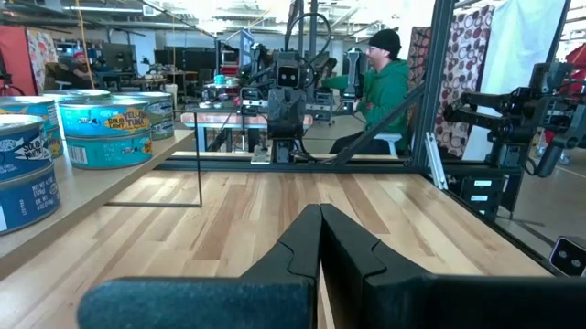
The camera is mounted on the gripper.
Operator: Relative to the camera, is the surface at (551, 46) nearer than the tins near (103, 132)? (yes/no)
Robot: No.
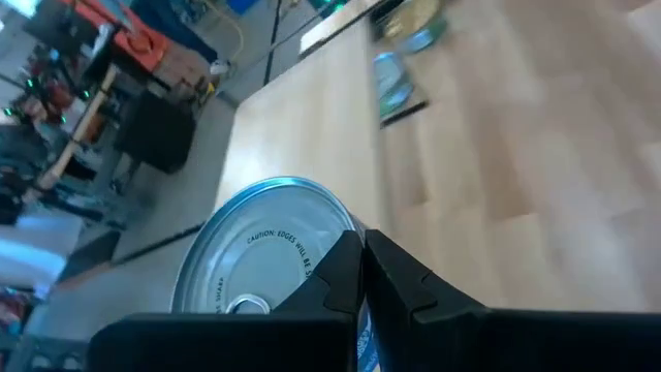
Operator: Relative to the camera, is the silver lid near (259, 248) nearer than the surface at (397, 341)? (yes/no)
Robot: No.
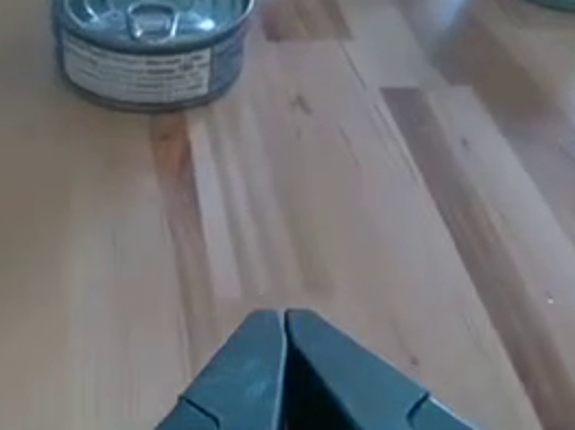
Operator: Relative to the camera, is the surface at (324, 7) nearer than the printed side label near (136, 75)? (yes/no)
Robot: No.
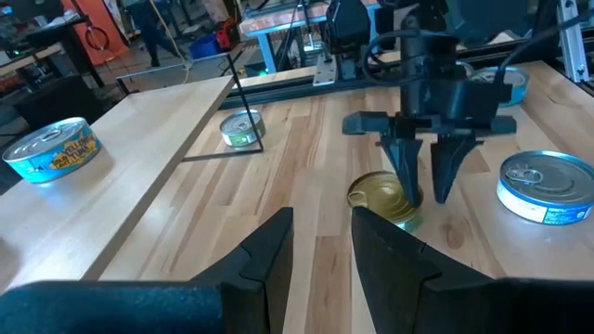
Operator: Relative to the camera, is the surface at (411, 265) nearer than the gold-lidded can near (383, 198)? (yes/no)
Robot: Yes.
